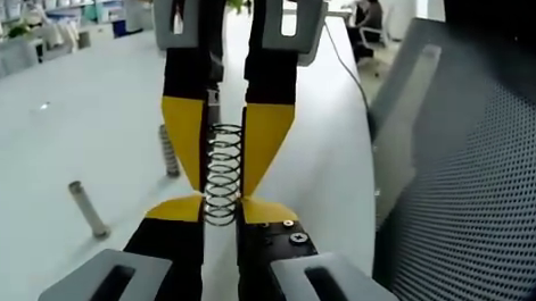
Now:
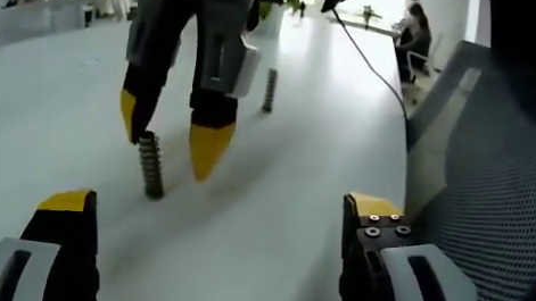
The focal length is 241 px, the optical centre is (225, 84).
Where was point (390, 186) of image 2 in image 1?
[357, 188]
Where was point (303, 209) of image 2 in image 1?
hidden
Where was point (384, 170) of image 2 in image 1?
[348, 172]
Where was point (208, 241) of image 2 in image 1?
hidden
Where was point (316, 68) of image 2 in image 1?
hidden
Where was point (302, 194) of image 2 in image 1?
hidden
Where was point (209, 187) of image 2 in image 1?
hidden
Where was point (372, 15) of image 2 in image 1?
out of view
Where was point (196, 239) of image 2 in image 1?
hidden
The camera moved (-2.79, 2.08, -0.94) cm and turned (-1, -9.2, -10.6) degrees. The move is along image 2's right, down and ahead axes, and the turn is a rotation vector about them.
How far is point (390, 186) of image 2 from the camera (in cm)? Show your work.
In image 1: (357, 188)
Lens distortion: too large to triangulate
Estimated depth ≈ 18.6 cm
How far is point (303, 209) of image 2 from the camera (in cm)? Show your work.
In image 1: hidden, so can't triangulate
Estimated depth ≈ 17.0 cm
